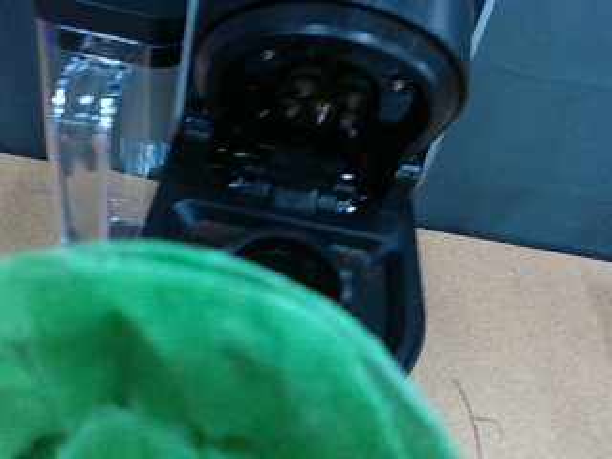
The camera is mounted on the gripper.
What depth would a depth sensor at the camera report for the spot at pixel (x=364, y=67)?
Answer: approx. 21 centimetres
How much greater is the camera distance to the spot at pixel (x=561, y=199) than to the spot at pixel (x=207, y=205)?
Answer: approx. 45 centimetres
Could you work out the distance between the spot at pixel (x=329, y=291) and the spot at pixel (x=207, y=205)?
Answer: approx. 6 centimetres
